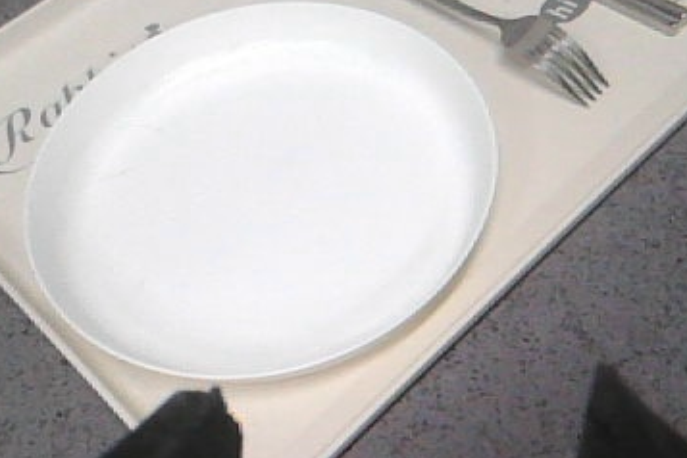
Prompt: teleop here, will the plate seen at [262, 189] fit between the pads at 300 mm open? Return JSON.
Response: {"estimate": true}

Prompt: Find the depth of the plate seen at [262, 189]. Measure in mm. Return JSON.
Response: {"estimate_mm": 380}

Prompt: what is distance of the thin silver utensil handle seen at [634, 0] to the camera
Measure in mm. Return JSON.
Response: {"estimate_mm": 424}

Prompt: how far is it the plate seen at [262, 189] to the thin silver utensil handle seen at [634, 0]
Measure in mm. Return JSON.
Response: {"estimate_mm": 187}

